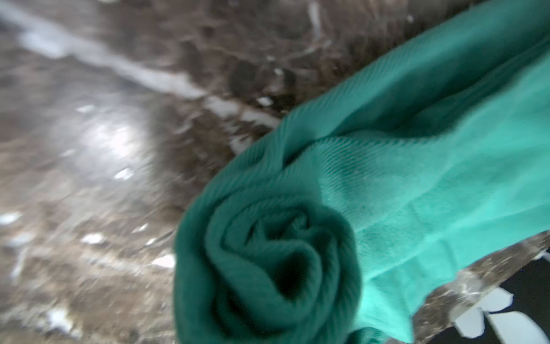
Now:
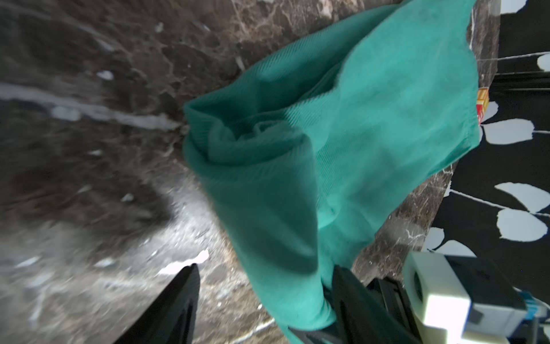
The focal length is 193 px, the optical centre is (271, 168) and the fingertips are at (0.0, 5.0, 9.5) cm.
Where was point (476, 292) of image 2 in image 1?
out of view
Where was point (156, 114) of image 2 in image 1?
[173, 71]
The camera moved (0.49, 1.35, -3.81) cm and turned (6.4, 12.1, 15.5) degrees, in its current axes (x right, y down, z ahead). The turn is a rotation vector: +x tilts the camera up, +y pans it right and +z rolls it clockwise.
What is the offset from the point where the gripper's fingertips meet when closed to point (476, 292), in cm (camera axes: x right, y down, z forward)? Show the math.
Match in image 1: out of view, so can't triangulate
Depth ≈ 9.9 cm
Right of the camera ≈ 10.6 cm
Down from the camera ≈ 6.0 cm
Offset = (right, down, depth) - fingertips = (10.6, 6.0, 9.9) - (0.0, 5.0, 9.5) = (10.6, 1.0, 0.4) cm
If I closed now, would that point be between the fingertips? no
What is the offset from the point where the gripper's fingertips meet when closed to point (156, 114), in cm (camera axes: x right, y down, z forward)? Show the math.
Match in image 1: (173, 71)
Lens distortion: small
Corrected for the turn = (173, 71) rotated by (-6.4, -12.1, -15.5) degrees = (98, 122)
Shift in x = 98 - 156 = -58 px
Pixels from centre = 98 - 271 = -173 px
Depth = (focal length * move right - pixels from centre * move ahead) / shift = (193 * 0.49 - (-173) * (-3.81)) / (-58) = (94.57 - 659.13) / (-58) = -564.56 / (-58) = 9.7 cm
Right of the camera ≈ -5.8 cm
Down from the camera ≈ -2.5 cm
Offset = (right, down, depth) - fingertips = (-5.8, -2.5, 9.7) - (0.0, 5.0, 9.5) = (-5.8, -7.5, 0.2) cm
If I closed now, would that point be between the fingertips? no
